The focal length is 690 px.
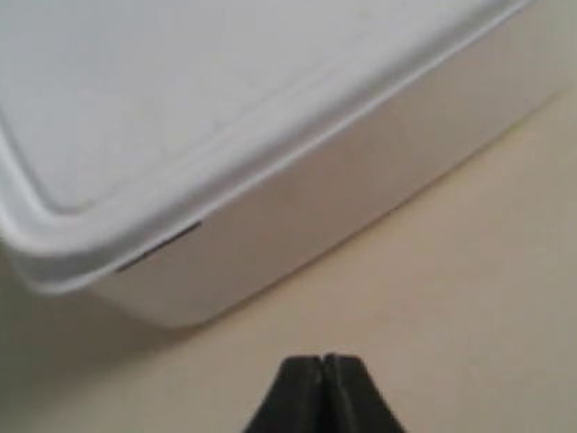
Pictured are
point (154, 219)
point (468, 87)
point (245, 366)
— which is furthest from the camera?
point (245, 366)

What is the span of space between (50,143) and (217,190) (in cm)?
5.1

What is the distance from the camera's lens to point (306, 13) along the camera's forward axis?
0.565 ft

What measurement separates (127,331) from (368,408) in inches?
5.50

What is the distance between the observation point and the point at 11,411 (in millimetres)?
220

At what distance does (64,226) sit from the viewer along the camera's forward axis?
0.163 meters

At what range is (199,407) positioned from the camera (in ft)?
0.657

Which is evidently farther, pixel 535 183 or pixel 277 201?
pixel 535 183

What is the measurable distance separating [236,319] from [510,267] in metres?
0.082

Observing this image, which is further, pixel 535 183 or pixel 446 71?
pixel 535 183

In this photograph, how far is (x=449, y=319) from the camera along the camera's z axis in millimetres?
189

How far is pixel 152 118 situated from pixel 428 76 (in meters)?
0.068

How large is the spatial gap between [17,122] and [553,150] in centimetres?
15.2

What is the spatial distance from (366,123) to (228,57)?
3.9 cm

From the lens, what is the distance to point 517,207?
198mm

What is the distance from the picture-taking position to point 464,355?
183mm

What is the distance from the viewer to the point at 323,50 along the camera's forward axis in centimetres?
16.4

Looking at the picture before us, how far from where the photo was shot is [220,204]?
0.523 ft

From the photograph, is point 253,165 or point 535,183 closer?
point 253,165

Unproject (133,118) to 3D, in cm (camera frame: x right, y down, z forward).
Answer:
(-3.8, -2.4, 17.3)

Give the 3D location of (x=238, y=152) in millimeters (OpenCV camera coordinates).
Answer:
(-11, -15, 157)

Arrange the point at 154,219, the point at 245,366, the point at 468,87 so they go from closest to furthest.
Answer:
the point at 154,219, the point at 468,87, the point at 245,366

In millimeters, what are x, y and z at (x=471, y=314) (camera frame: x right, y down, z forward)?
(50, 27, 187)
